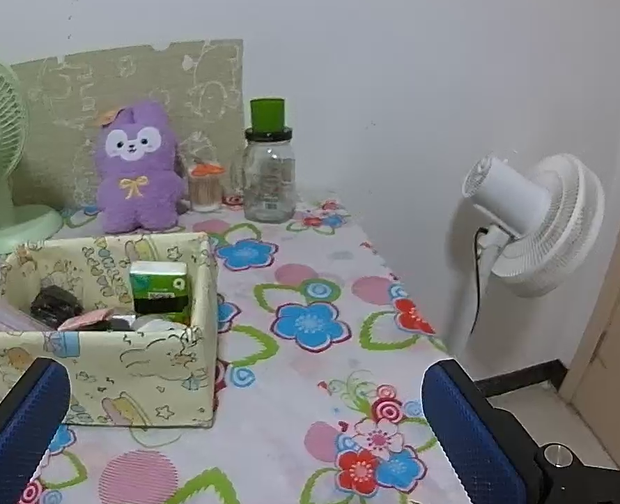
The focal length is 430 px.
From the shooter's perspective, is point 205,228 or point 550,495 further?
point 205,228

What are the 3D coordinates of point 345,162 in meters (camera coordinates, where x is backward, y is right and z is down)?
(-0.804, 0.069, -0.168)

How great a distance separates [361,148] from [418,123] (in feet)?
0.421

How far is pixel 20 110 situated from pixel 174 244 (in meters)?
0.326

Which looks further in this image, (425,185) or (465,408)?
(425,185)

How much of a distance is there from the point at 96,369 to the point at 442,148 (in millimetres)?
767

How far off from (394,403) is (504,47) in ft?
2.538

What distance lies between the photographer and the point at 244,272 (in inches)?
20.74

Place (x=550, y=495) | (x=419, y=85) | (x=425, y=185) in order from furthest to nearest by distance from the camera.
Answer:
(x=425, y=185) > (x=419, y=85) > (x=550, y=495)

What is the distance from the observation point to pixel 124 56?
625 millimetres

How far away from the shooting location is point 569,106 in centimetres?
85.8

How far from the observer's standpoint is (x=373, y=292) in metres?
0.497

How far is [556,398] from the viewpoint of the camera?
49.16 inches

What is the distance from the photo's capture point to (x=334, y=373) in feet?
1.225

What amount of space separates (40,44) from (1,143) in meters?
0.248

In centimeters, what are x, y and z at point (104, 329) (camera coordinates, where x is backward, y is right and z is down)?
(-30.8, -16.0, 6.3)

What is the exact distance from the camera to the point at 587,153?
0.927 meters

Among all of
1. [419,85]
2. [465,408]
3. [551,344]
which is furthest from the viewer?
[551,344]

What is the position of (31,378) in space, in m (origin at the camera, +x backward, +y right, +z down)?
(-0.085, -0.067, 0.032)

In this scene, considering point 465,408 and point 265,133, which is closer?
point 465,408

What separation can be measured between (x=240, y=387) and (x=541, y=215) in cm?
62.7

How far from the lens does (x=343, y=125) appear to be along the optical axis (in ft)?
2.529

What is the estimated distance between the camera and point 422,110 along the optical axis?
0.790 metres
